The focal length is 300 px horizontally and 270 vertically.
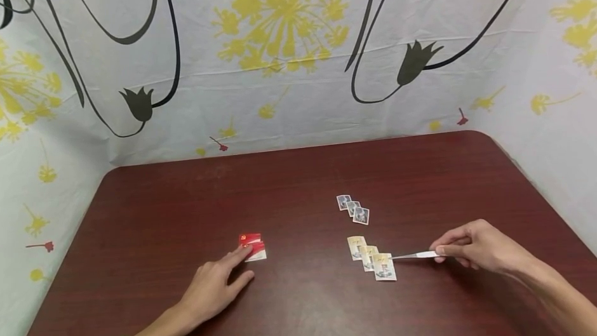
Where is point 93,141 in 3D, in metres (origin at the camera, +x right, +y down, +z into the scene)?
(-0.503, -0.072, 0.683)

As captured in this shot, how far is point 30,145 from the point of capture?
1.805 feet

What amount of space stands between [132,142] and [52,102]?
0.666ft

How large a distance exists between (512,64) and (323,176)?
45.6 centimetres

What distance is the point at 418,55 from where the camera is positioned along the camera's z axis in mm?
637

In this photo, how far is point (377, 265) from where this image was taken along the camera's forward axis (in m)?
0.58

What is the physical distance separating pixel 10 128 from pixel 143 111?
0.816 feet

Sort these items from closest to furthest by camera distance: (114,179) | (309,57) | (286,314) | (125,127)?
(286,314) → (309,57) → (125,127) → (114,179)

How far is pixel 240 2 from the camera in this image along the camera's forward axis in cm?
48.8

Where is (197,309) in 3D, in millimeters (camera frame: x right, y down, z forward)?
(-158, 245, 473)

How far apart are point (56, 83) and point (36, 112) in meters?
0.08

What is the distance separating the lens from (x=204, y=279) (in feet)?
1.65

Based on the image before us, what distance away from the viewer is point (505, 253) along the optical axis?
0.46 meters

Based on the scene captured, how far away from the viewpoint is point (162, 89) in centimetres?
61.2

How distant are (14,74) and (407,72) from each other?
768 mm

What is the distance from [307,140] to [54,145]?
1.946ft

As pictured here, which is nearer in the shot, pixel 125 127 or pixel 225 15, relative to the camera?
pixel 225 15

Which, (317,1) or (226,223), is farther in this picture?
(226,223)

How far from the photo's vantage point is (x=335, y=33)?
1.846ft

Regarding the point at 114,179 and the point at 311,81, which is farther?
the point at 114,179

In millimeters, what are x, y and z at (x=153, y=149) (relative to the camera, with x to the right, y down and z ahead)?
(-381, -53, 754)

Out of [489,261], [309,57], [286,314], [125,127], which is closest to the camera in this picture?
[489,261]

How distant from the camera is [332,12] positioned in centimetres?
53.1
